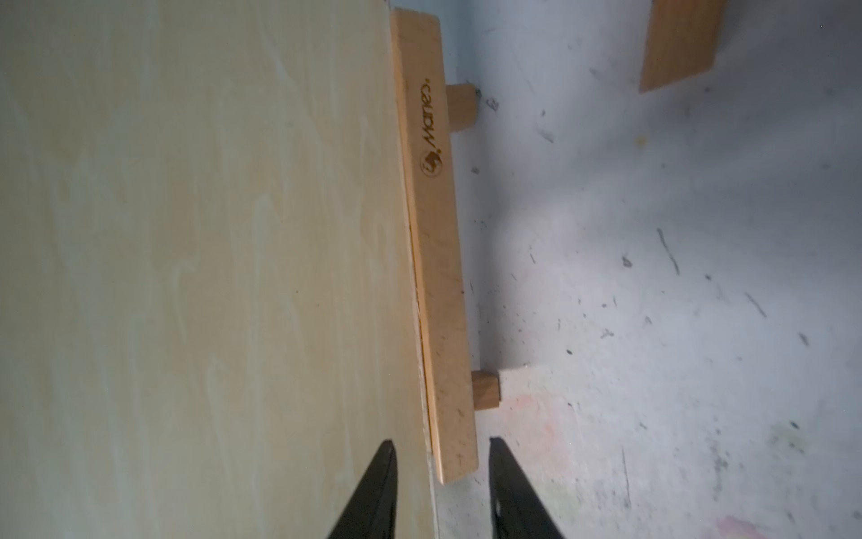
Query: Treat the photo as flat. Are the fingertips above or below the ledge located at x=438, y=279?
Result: The fingertips appear below the ledge located at x=438, y=279 in the photo.
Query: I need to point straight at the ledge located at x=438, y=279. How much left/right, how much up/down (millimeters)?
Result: 1 mm right and 27 mm up, roughly.
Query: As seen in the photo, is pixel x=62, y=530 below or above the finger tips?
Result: Pixel x=62, y=530 appears below the finger tips in the photo.
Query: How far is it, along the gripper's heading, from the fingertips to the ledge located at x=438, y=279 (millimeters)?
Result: 60 mm along the approach axis.
